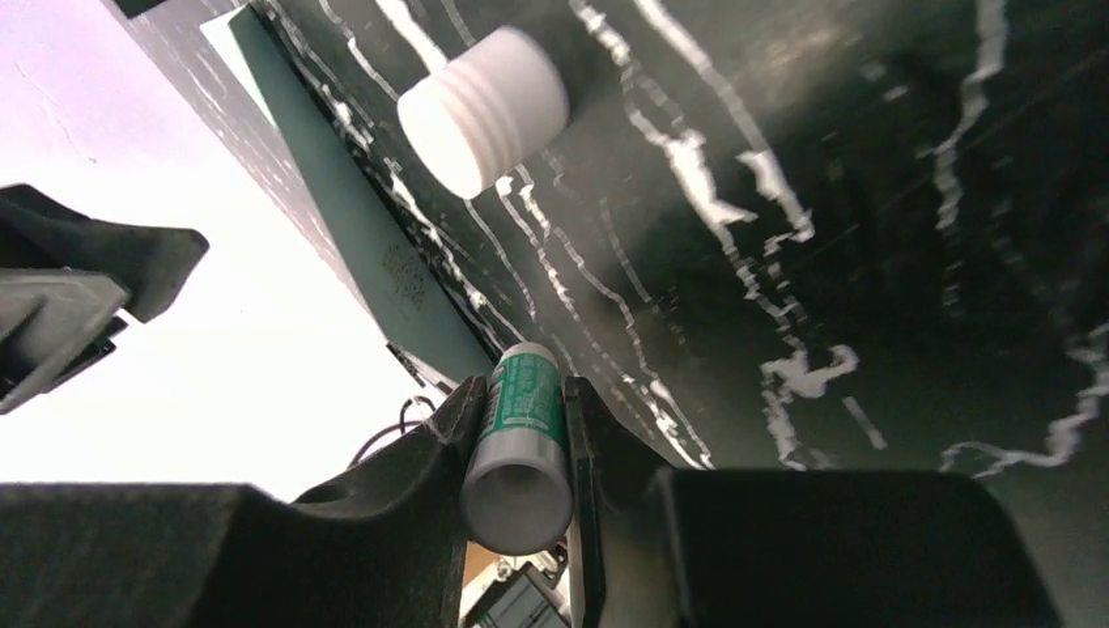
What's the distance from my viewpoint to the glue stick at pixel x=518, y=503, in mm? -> 106 mm
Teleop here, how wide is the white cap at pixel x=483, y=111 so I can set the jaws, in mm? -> 18 mm
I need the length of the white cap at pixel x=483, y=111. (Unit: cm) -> 3 cm
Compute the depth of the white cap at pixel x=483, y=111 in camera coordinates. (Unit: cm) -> 9 cm
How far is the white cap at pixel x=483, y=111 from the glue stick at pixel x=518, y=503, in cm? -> 7 cm
